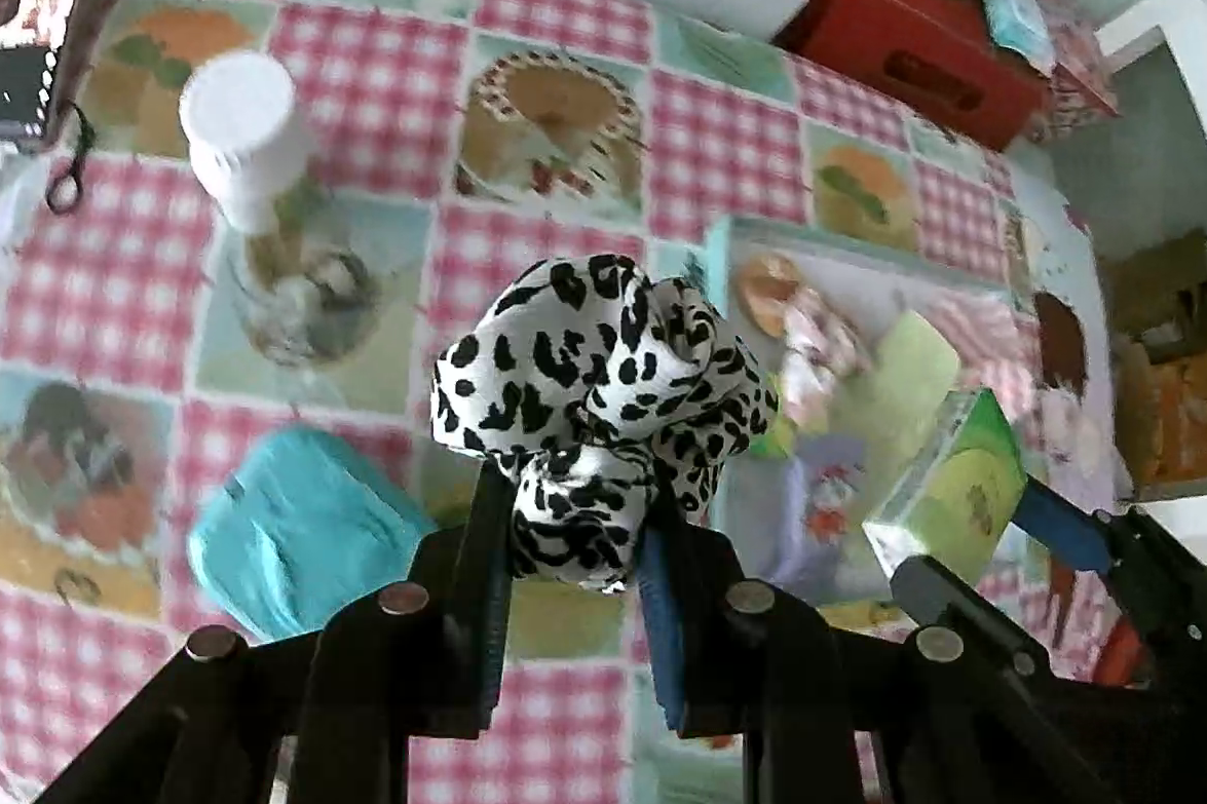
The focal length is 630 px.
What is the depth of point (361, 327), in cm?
31.1
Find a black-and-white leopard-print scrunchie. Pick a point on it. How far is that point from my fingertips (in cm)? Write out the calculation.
Where the fingertips would meet: pixel (564, 483), depth ≈ 13.1 cm
Black-and-white leopard-print scrunchie: pixel (600, 384), depth ≈ 10.0 cm
Ahead = object depth − fingertip depth = 10.0 − 13.1 = -3.1 cm
Right of the fingertips ≈ 0.6 cm
Down from the fingertips ≈ -2.4 cm
Straight-line distance = √(ahead² + right² + down²) = √((-3.1)² + 0.6² + (-2.4)²) = 4.0 cm
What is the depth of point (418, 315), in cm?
32.2
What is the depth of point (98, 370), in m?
0.26
